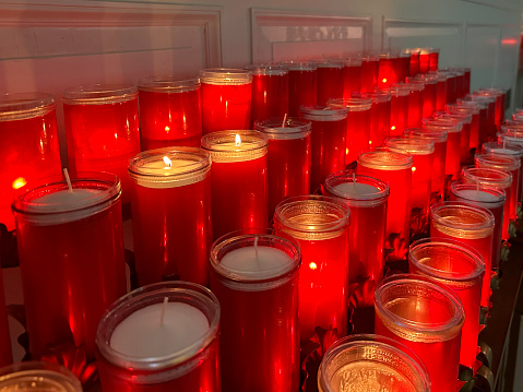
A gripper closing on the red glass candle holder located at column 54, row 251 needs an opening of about 8 cm.
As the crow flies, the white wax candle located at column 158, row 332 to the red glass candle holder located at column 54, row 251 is 10 cm.
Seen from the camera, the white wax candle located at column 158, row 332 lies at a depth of 48 cm.
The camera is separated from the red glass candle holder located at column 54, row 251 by 51 cm.
